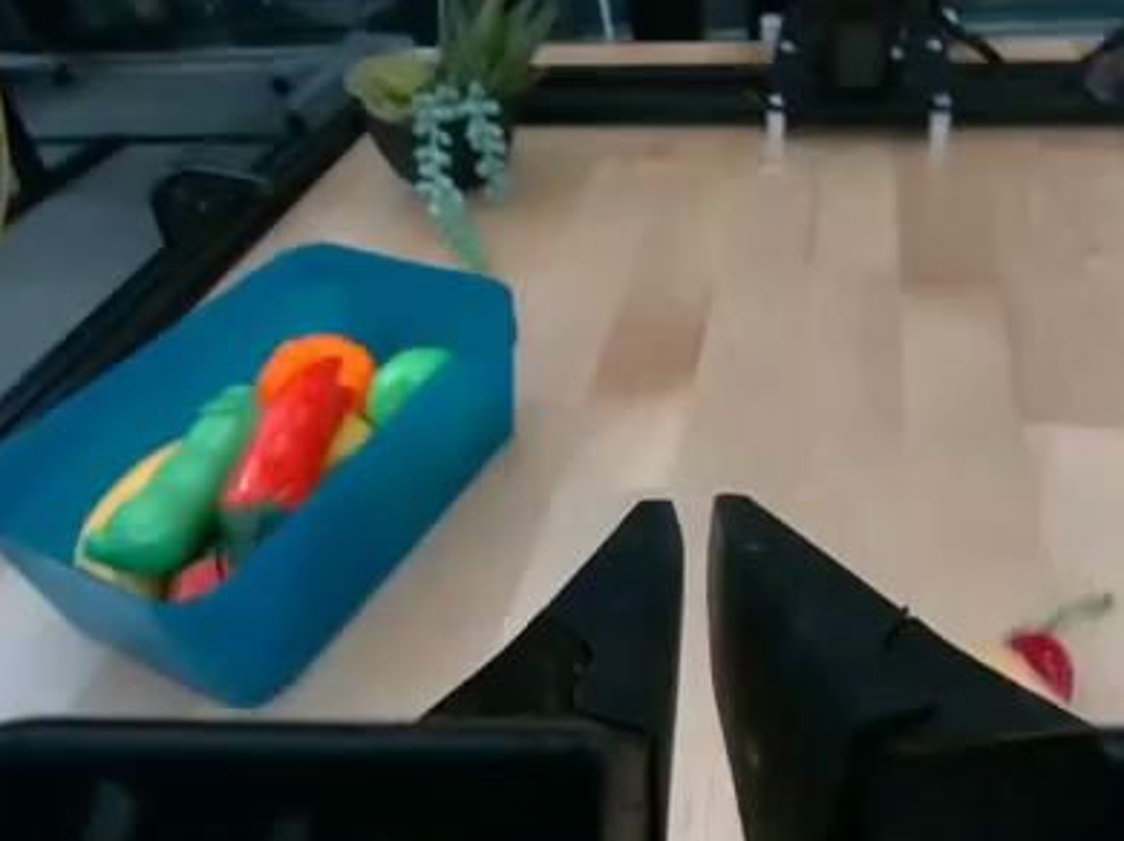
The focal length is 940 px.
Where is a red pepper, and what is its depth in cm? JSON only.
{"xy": [286, 456], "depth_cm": 31.3}
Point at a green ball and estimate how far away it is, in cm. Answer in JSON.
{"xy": [419, 361], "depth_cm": 37.5}
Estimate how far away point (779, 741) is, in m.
0.073
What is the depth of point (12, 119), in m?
2.595
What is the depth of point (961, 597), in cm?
32.3
